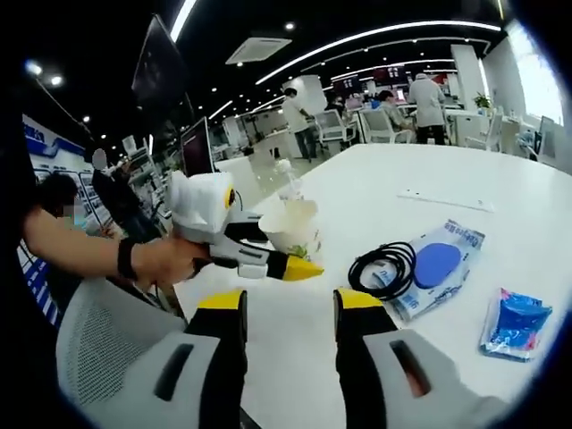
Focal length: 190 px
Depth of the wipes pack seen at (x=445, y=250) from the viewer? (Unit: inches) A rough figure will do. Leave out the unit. 9
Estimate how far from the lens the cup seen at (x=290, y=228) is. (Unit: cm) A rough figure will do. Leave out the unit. 20
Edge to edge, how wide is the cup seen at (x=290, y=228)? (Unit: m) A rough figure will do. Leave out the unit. 0.06
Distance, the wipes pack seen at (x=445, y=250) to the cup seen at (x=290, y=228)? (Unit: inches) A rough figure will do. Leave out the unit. 11
